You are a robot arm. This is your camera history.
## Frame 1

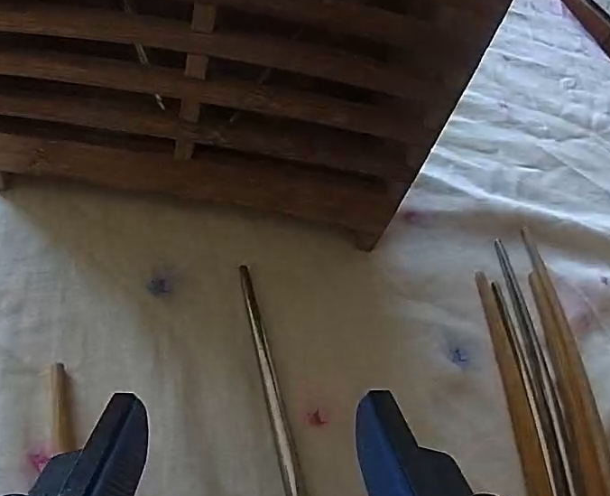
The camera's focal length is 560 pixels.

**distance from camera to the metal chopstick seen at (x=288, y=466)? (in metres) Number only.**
0.143

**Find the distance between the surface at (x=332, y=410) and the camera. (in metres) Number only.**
0.158

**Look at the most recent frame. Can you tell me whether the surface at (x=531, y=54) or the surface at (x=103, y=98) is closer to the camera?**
surface at (x=103, y=98)

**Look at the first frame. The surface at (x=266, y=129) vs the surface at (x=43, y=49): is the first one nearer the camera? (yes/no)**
no

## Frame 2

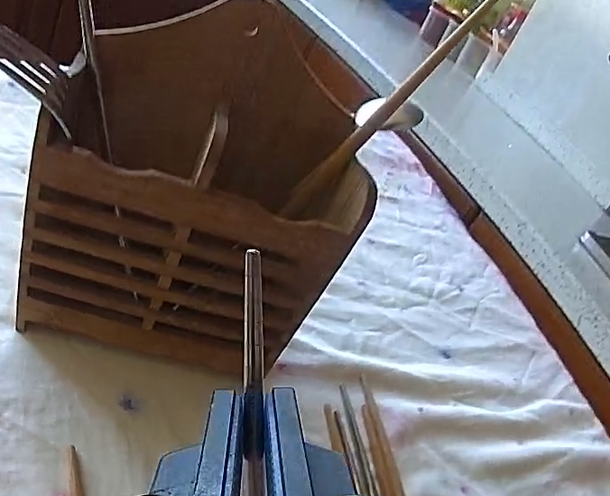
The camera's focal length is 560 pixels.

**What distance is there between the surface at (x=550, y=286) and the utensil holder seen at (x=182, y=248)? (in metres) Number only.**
0.414

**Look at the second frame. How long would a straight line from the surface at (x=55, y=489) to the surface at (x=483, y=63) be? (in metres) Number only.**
1.034

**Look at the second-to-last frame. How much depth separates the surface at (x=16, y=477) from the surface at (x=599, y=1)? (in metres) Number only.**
0.308

